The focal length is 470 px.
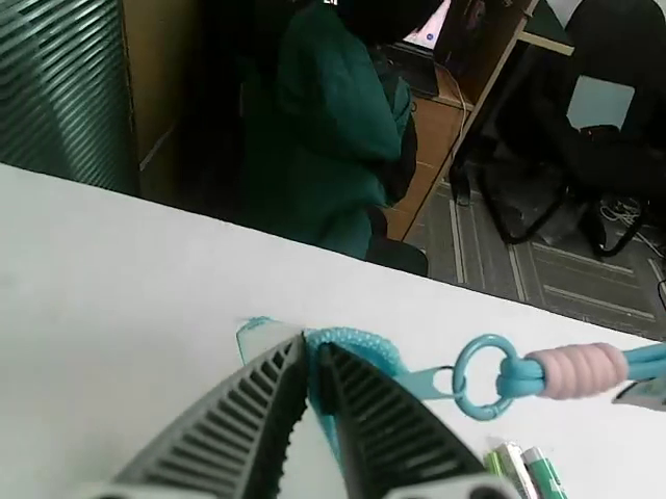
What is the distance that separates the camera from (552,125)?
1.934m

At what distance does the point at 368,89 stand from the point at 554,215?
1.662m

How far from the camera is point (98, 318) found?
1.434ft

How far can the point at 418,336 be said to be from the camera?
0.502 meters

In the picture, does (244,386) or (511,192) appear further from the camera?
(511,192)

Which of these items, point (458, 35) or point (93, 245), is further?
point (458, 35)

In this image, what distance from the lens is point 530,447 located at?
1.463 ft

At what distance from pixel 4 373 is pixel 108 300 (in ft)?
0.331

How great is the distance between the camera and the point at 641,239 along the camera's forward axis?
2254mm

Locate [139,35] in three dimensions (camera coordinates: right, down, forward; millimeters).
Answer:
(-447, -501, 1097)

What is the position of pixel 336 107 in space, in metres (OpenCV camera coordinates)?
(0.008, -0.273, 0.892)

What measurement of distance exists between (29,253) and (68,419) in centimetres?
18.6

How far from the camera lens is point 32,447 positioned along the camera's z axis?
0.355 meters

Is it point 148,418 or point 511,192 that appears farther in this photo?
point 511,192

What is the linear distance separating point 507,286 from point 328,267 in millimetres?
1470

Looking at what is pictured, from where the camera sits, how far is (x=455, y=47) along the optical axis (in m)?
1.578

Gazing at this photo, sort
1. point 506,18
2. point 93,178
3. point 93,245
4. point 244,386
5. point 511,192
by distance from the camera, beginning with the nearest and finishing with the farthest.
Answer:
point 244,386 < point 93,245 < point 93,178 < point 506,18 < point 511,192

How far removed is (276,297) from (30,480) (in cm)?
25.2

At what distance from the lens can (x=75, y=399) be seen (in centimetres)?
38.5

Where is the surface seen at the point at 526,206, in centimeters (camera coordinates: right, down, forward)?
(92.5, -21.6, 225.4)

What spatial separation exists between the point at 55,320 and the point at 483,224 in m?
1.899

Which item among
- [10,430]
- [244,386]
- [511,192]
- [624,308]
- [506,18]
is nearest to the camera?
[244,386]

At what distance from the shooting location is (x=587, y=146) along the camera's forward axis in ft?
6.071
